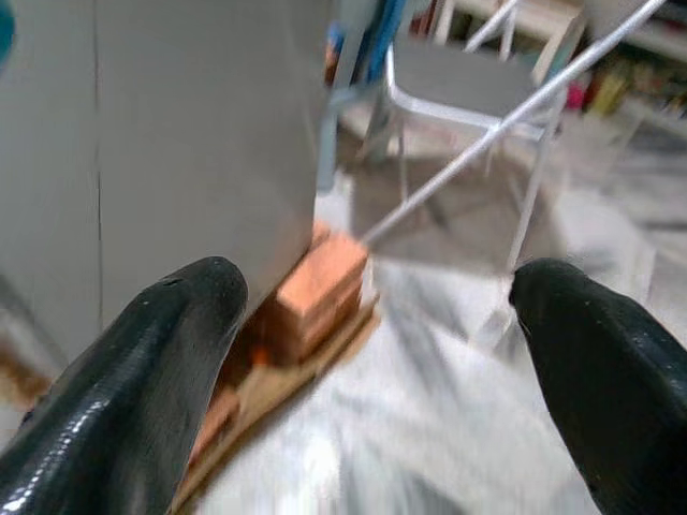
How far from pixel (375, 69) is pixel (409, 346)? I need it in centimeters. 64 cm
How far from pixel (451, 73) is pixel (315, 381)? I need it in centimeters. 71 cm
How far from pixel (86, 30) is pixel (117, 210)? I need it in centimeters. 14 cm
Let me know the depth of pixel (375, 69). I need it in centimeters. 102 cm
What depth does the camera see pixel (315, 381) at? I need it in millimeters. 851 mm
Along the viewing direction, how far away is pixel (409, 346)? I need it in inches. 36 in
